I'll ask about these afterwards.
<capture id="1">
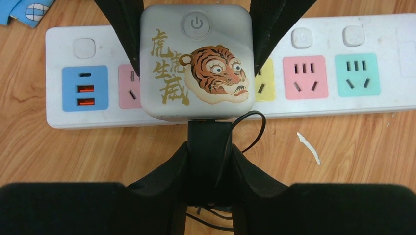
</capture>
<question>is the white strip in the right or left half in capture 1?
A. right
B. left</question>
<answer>A</answer>
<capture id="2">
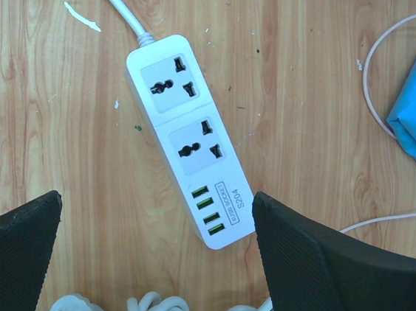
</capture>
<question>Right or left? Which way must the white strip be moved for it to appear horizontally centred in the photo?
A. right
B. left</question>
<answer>A</answer>
